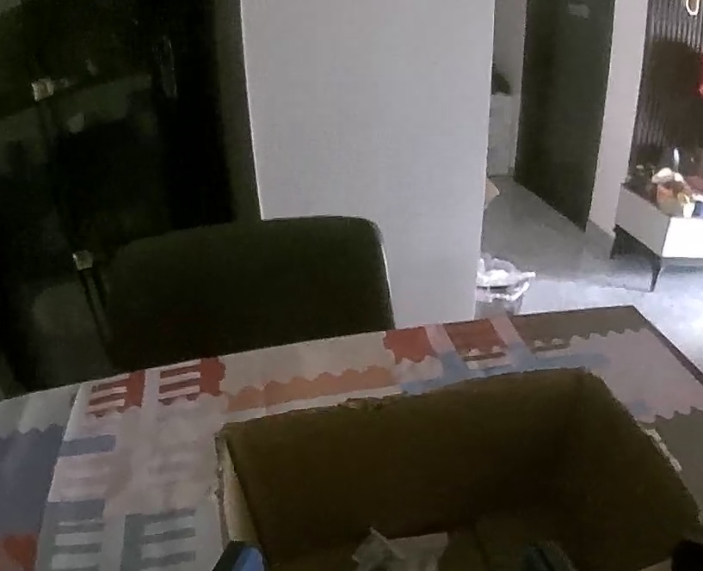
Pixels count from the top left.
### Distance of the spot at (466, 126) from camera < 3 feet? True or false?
False

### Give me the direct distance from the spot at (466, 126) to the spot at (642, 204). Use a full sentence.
A string stretched from the spot at (466, 126) to the spot at (642, 204) would measure 4.3 feet.

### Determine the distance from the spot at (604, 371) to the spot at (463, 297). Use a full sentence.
The distance of the spot at (604, 371) from the spot at (463, 297) is about 3.4 feet.

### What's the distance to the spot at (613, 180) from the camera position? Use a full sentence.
The estimated depth of the spot at (613, 180) from the camera is 8.0 feet.

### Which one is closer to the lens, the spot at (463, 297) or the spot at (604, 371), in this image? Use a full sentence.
Checking the spot at (463, 297) against the spot at (604, 371), the one with less depth is the spot at (604, 371).

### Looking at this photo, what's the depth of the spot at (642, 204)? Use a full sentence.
In camera coordinates, the spot at (642, 204) has a depth of 7.1 feet.

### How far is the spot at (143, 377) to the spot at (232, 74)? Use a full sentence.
The segment joining the spot at (143, 377) and the spot at (232, 74) has a length of 2.7 feet.

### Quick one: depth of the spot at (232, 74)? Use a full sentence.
In this image, the depth of the spot at (232, 74) is roughly 3.8 feet.

